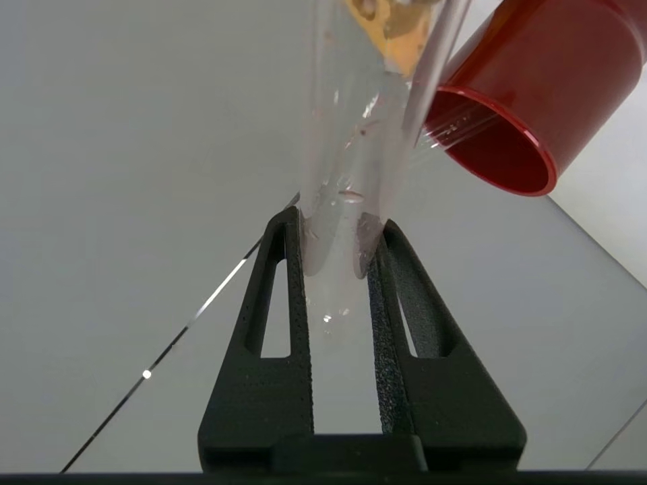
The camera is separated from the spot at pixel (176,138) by 40.0 cm.
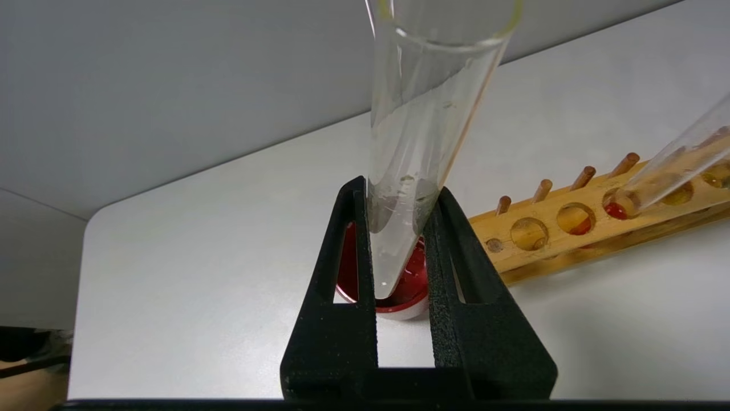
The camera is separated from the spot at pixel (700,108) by 33.2 cm.
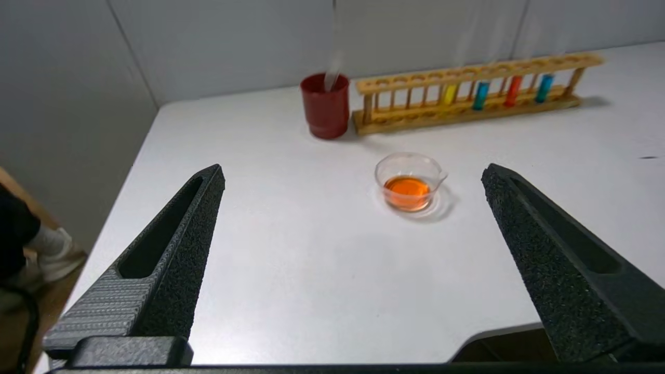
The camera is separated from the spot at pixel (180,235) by 9.0 cm.
